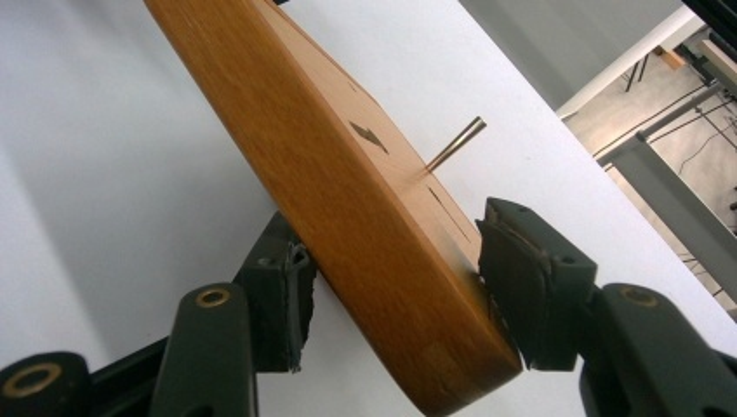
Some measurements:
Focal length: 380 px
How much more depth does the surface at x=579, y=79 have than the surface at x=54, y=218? 1.34 meters
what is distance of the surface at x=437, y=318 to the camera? 0.07 meters
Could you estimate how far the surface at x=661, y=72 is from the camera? 3.74 meters
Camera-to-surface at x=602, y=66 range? 1.42 meters
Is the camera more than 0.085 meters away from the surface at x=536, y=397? Yep
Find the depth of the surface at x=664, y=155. 2.62 meters
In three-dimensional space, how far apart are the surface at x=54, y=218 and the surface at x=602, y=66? 1.72 meters
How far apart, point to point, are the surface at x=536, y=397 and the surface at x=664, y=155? 3.16 meters
